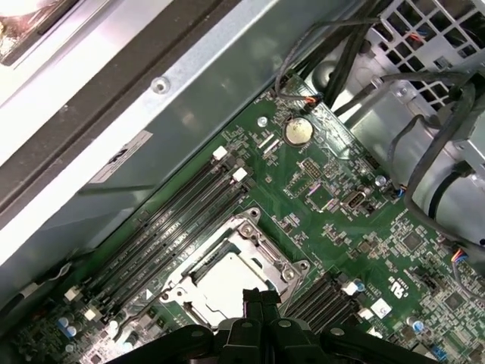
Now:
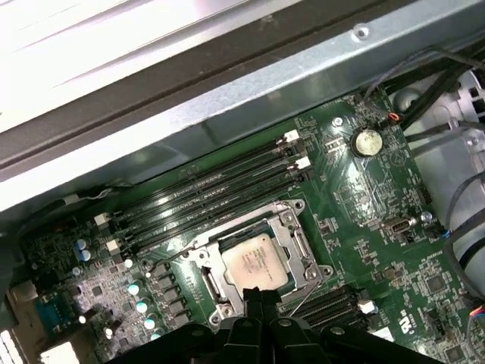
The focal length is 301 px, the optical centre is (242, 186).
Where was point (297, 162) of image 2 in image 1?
[234, 176]
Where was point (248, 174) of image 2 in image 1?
[195, 201]
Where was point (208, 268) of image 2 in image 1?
[190, 303]
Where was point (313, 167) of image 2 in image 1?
[254, 174]
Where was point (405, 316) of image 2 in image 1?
[395, 282]
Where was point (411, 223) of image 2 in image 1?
[365, 193]
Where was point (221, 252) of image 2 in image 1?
[196, 284]
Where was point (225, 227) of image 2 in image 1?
[192, 259]
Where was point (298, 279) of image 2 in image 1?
[278, 283]
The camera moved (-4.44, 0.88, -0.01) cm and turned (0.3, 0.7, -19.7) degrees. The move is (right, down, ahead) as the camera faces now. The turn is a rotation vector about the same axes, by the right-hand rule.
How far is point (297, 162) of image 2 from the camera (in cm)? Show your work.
In image 1: (234, 176)
Lens distortion: small
With the camera's turn undone = (234, 176) rotated by (-0.3, -0.7, 19.7) degrees = (234, 175)
Shift in x = 234 - 297 = -63 px
Pixels from centre = 234 - 242 = -8 px
Depth = (focal length * move right - pixels from centre * move ahead) / shift = (301 * (-4.44) - (-8) * (-0.01)) / (-63) = (-1336.44 - 0.08) / (-63) = -1336.52 / (-63) = 21.2 cm
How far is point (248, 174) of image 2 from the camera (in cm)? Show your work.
In image 1: (195, 201)
Lens distortion: small
With the camera's turn undone = (195, 201) rotated by (-0.3, -0.7, 19.7) degrees = (189, 185)
Shift in x = 189 - 248 = -59 px
Pixels from centre = 189 - 242 = -53 px
Depth = (focal length * move right - pixels from centre * move ahead) / shift = (301 * (-4.44) - (-53) * (-0.01)) / (-59) = (-1336.44 - 0.53) / (-59) = -1336.97 / (-59) = 22.7 cm
